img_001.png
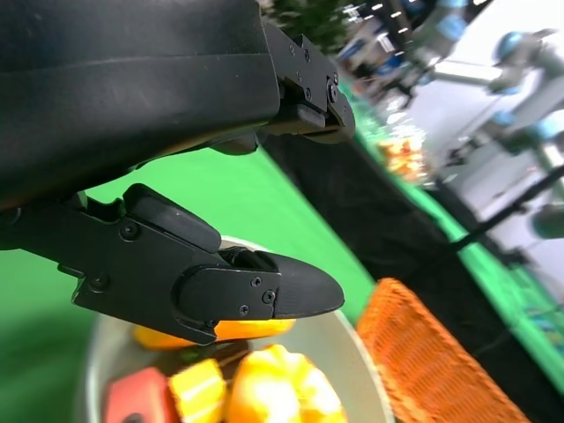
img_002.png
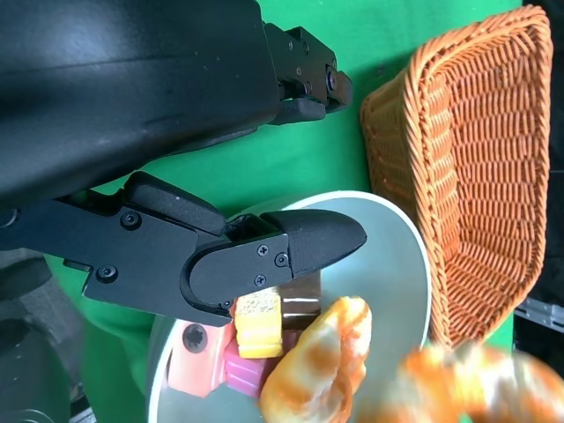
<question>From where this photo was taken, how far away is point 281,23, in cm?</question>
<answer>24.9 cm, roughly.</answer>
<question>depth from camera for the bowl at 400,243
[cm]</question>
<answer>24.2 cm.</answer>
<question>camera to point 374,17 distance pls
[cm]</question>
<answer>Its depth is about 29.5 cm.</answer>
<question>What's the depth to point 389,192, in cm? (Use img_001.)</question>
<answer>86.7 cm from the camera.</answer>
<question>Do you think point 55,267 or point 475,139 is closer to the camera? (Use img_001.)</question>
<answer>It's point 55,267.</answer>
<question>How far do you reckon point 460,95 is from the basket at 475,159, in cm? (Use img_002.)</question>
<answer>Looks like 7.1 cm.</answer>
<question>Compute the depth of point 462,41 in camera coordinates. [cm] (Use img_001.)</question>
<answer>Maybe 166.2 cm.</answer>
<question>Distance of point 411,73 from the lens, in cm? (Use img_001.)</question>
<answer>107.1 cm or so.</answer>
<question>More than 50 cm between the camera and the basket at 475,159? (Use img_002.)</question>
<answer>no</answer>
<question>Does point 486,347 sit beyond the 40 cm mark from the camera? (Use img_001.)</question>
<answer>yes</answer>
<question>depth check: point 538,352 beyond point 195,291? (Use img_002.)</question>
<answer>yes</answer>
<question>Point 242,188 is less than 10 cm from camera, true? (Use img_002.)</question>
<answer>no</answer>
